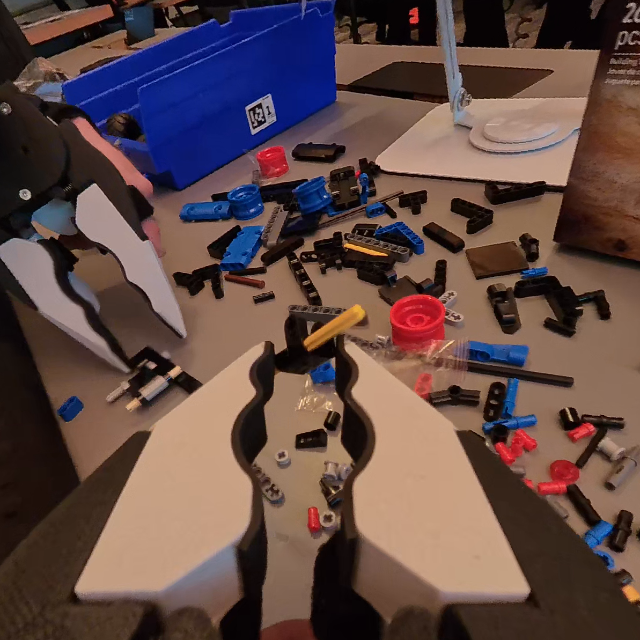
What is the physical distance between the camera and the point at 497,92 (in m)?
0.536

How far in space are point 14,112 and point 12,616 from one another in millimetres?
279

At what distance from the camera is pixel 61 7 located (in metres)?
4.629

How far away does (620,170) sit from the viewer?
0.251 metres

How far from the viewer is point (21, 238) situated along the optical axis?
262mm

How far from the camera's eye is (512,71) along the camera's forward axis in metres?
0.579

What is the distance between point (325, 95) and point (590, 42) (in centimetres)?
179.1

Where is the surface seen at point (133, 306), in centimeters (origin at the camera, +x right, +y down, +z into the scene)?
(-15.5, -0.7, 35.3)

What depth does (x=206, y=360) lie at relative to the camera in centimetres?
28.3

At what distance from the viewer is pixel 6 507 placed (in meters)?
0.197

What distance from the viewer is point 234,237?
0.397 metres

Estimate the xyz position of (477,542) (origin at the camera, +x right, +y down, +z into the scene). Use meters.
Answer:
(0.025, 0.037, 0.066)

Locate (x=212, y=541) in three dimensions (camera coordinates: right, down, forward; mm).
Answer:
(-18, 36, 64)

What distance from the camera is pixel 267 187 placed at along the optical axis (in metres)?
0.454
